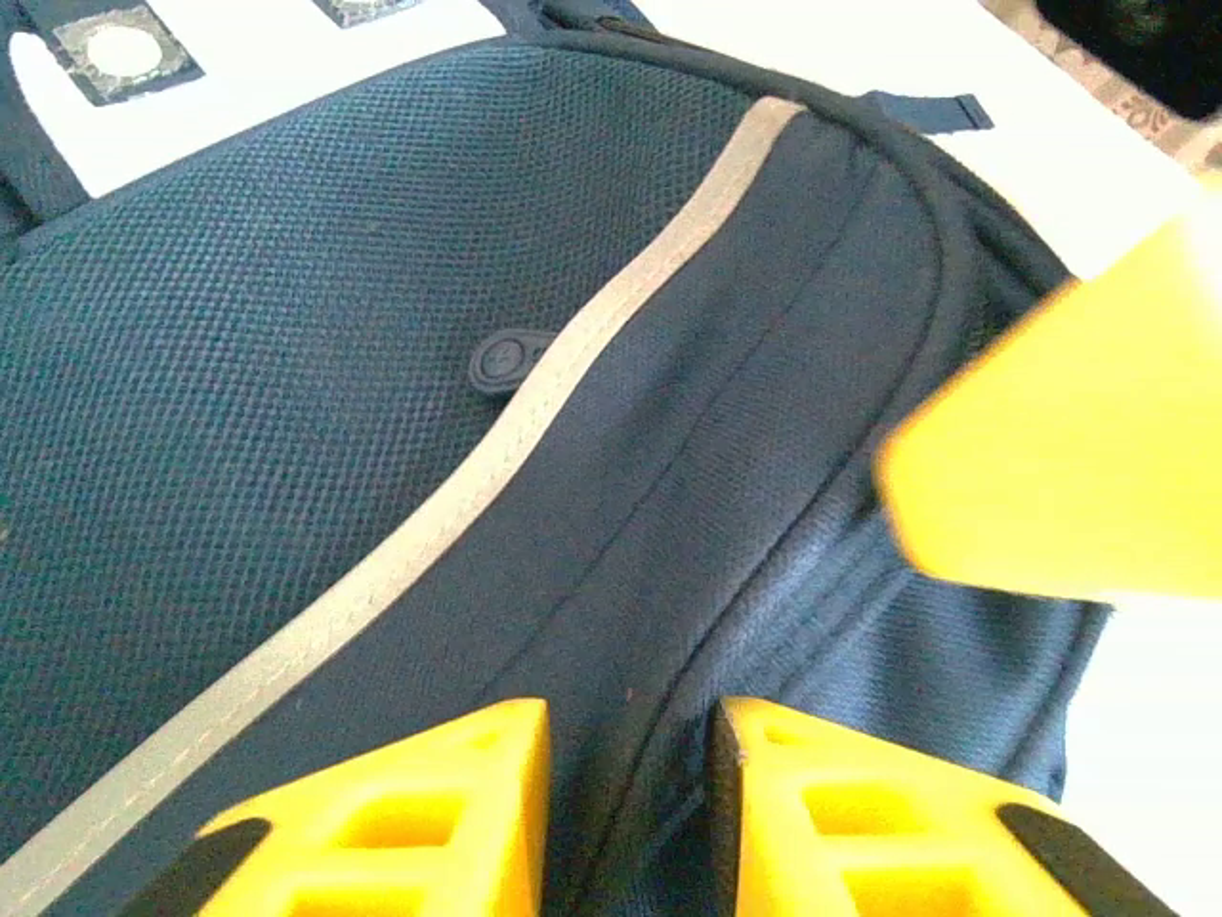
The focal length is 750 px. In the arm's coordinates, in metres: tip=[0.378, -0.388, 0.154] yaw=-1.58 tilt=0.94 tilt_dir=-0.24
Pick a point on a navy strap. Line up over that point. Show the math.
Navy strap: at (957, 113)
Going straight down, the gripper lands at: (631, 732)
Offset right in the picture ≈ 0.228 m
Offset up in the picture ≈ 0.334 m
Picture right, in the arm's axes = (cos(yaw), sin(yaw)) = (cos(-1.58), sin(-1.58)) = (-0.009, -1.000)
Picture up, in the arm's axes = (-sin(yaw), cos(yaw)) = (1.000, -0.009)
Move = offset right · picture right + offset up · picture up = 0.228 · (-0.009, -1.000) + 0.334 · (1.000, -0.009) = (0.332, -0.231) m
New position = tip + move = (0.378, -0.388) + (0.332, -0.231) = (0.710, -0.619) m
Distance to move = √(0.332² + (-0.231)²) = 0.404 m
Lined up already (within 0.02 m)? 0.404 ≥ 0.02, so no
